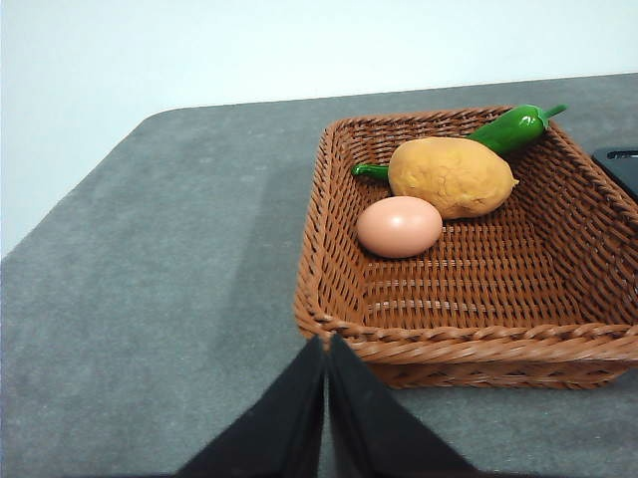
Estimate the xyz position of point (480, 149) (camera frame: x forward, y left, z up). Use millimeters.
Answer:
(335, -114, 66)

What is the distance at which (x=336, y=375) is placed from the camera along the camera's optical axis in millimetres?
99

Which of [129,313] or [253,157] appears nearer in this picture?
[129,313]

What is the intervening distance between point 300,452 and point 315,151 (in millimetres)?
470

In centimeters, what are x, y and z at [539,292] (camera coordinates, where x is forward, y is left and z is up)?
(28.7, -13.4, -3.3)

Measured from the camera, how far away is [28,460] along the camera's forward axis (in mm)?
228

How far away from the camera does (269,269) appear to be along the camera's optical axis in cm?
34.7

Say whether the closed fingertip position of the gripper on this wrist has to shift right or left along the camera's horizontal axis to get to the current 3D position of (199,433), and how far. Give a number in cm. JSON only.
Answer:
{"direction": "left", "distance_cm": 6.6}

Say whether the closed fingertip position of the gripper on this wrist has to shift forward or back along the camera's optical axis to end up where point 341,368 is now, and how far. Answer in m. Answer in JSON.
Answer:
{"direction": "back", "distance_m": 0.023}

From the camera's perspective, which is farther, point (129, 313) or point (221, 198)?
point (221, 198)

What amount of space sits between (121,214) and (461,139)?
0.319 meters

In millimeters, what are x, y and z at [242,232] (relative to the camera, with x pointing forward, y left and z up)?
(395, 73, 6)

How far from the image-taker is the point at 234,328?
11.66 inches

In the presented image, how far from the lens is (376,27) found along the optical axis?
663mm

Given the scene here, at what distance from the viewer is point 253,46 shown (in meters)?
0.680

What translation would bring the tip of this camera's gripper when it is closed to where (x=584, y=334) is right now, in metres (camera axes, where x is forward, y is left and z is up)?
(0.065, -0.106, -0.010)

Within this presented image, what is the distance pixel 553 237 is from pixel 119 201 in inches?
15.69

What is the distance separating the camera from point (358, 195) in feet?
1.277

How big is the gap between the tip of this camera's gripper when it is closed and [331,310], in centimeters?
11.1

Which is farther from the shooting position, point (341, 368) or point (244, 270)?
point (244, 270)

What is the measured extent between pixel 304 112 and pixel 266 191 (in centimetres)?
25.2

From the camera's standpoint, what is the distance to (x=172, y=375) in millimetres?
267

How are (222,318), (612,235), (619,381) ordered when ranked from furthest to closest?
(222,318), (612,235), (619,381)

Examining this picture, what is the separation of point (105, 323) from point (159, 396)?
0.282ft

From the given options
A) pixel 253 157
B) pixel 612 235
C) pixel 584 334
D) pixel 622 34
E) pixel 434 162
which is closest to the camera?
pixel 584 334

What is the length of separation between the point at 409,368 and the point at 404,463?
0.156 metres

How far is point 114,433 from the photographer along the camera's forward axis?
9.39 inches
